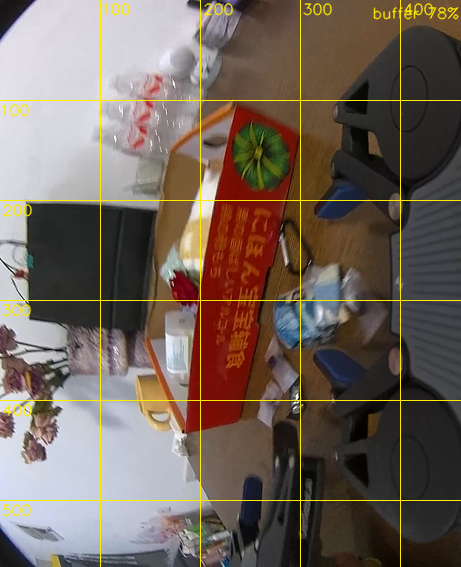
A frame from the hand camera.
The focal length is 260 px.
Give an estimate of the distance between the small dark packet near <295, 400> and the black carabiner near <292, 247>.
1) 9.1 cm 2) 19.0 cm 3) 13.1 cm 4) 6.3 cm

3

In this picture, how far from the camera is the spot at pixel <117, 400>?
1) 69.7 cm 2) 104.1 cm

1

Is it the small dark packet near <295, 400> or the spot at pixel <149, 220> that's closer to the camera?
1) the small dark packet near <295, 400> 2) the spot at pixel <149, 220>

1

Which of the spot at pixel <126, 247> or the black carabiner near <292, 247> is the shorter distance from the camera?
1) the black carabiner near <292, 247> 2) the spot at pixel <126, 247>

1

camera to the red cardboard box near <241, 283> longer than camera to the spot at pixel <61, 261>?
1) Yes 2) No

2

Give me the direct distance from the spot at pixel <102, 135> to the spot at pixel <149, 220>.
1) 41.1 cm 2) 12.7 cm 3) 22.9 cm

3

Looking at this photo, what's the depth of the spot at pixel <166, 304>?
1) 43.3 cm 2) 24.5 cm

1

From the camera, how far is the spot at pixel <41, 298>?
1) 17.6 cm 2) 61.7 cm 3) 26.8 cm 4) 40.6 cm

4

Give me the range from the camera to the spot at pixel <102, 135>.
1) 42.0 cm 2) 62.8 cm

1

